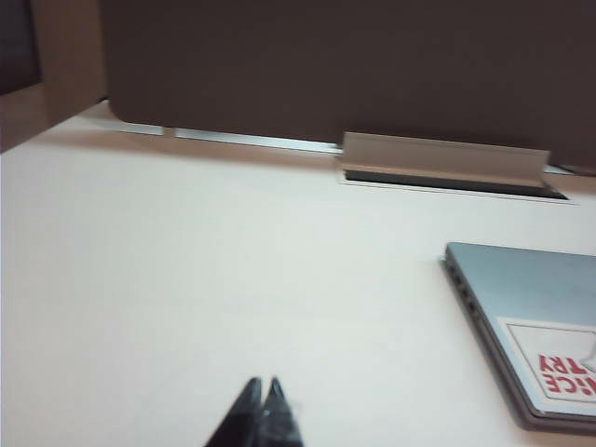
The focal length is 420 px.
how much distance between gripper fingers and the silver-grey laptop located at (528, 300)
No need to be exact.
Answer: 37 centimeters
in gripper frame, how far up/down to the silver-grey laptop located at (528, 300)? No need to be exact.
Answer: down: 17 centimeters
